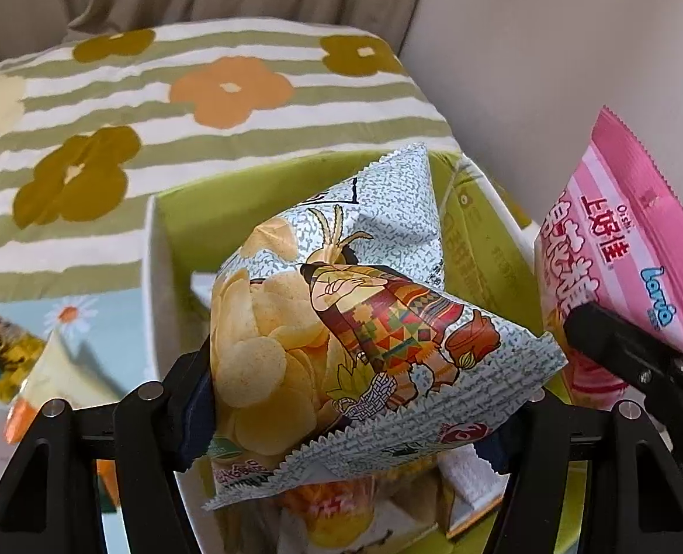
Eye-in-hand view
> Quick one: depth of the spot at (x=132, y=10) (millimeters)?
About 735 millimeters.
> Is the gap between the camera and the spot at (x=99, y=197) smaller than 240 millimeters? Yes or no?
No.
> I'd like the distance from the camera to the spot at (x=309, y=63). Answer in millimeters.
About 837 millimeters.
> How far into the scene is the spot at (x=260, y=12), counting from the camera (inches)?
About 36 inches.
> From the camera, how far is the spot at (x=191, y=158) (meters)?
About 0.62 meters.
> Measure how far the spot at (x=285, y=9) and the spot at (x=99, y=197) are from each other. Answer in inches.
About 35 inches.
